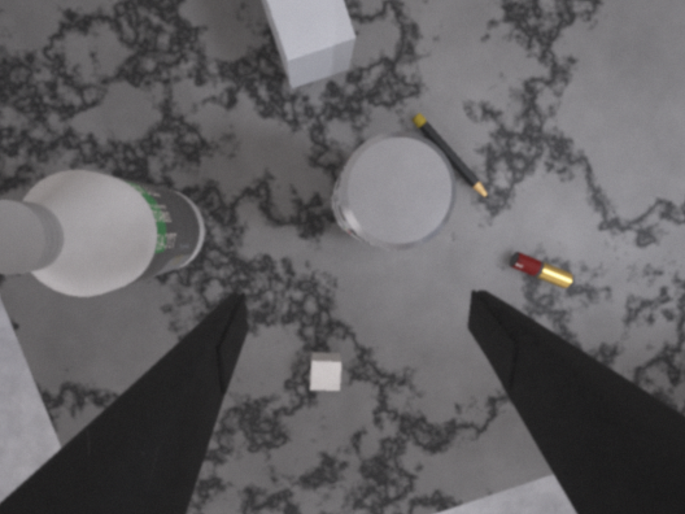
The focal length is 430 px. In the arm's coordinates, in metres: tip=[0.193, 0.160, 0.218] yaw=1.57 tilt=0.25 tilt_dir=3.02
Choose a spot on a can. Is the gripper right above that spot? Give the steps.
Can: at (395, 191)
Spot straight below the gripper: (331, 257)
Error right in the image: about 0.031 m
Error up in the image: about 0.046 m
Image right, in the arm's axes = (cos(yaw), sin(yaw)) = (cos(1.57), sin(1.57)) = (0.001, 1.000)
Image up, in the arm's axes = (-sin(yaw), cos(yaw)) = (-1.000, 0.001)
Move = error right * image right + error up * image up = 0.031 * (0.001, 1.000) + 0.046 * (-1.000, 0.001) = (-0.046, 0.031) m
Target = tip + move = (0.193, 0.160) + (-0.046, 0.031) = (0.147, 0.191) m
Length of the move = sqrt((-0.046)^2 + 0.031^2) = 0.055 m
Lined up (within 0.02 m)? 0.055 >= 0.02, so no
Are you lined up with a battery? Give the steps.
Battery: at (540, 270)
Spot straight below the gripper: (331, 257)
Error right in the image: about 0.172 m
Error up in the image: about -0.012 m
Image right, in the arm's axes = (cos(yaw), sin(yaw)) = (cos(1.57), sin(1.57)) = (0.001, 1.000)
Image up, in the arm's axes = (-sin(yaw), cos(yaw)) = (-1.000, 0.001)
Move = error right * image right + error up * image up = 0.172 * (0.001, 1.000) + (-0.012) * (-1.000, 0.001) = (0.012, 0.172) m
Target = tip + move = (0.193, 0.160) + (0.012, 0.172) = (0.205, 0.332) m
Length of the move = sqrt(0.012^2 + 0.172^2) = 0.172 m
Lined up (within 0.02 m)? 0.172 >= 0.02, so no
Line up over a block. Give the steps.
Block: at (326, 371)
Spot straight below the gripper: (331, 257)
Error right in the image: about -0.006 m
Error up in the image: about -0.090 m
Image right, in the arm's axes = (cos(yaw), sin(yaw)) = (cos(1.57), sin(1.57)) = (0.001, 1.000)
Image up, in the arm's axes = (-sin(yaw), cos(yaw)) = (-1.000, 0.001)
Move = error right * image right + error up * image up = -0.006 * (0.001, 1.000) + (-0.090) * (-1.000, 0.001) = (0.090, -0.006) m
Target = tip + move = (0.193, 0.160) + (0.090, -0.006) = (0.283, 0.154) m
Length of the move = sqrt(0.090^2 + (-0.006)^2) = 0.090 m
Already lined up (within 0.02 m)? 0.090 >= 0.02, so no
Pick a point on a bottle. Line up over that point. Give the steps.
Bottle: at (87, 232)
Spot straight below the gripper: (331, 257)
Error right in the image: about -0.120 m
Error up in the image: about 0.025 m
Image right, in the arm's axes = (cos(yaw), sin(yaw)) = (cos(1.57), sin(1.57)) = (0.001, 1.000)
Image up, in the arm's axes = (-sin(yaw), cos(yaw)) = (-1.000, 0.001)
Move = error right * image right + error up * image up = -0.120 * (0.001, 1.000) + 0.025 * (-1.000, 0.001) = (-0.025, -0.120) m
Target = tip + move = (0.193, 0.160) + (-0.025, -0.120) = (0.168, 0.040) m
Length of the move = sqrt((-0.025)^2 + (-0.120)^2) = 0.123 m
Already lined up (within 0.02 m)? 0.123 >= 0.02, so no
